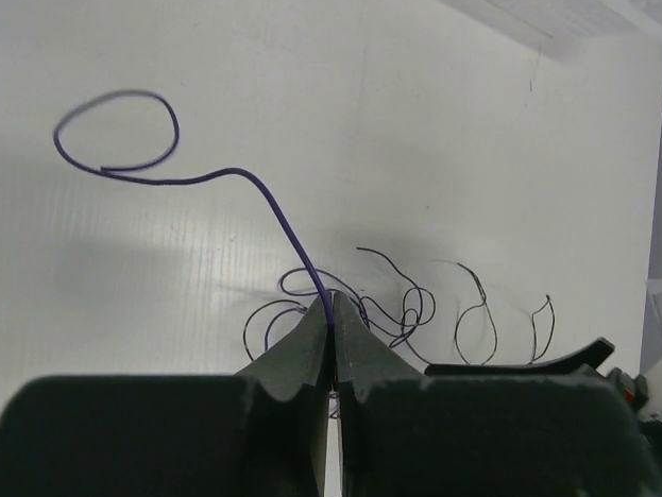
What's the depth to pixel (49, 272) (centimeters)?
24.9 cm
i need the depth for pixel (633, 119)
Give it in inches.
22.4 in
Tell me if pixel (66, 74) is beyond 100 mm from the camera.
yep
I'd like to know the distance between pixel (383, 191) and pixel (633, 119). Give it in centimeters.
44.3 cm
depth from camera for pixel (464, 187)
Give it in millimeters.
413 mm
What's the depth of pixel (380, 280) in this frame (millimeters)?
365 mm
